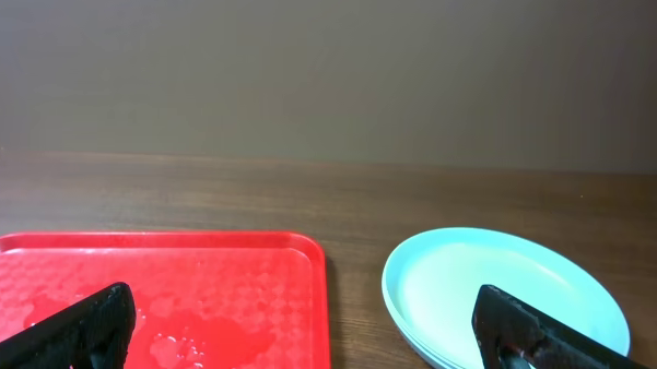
The left/right displacement of the tray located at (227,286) relative to the tool tip is 77 mm to the left.
The lateral correction needed for the plate located at (449,260) is to the right.
The remaining forward travel before the fingers are even with the plate located at (449,260) is 226 mm.
The fingertips would draw even with the tray after a forward move of 200 mm.
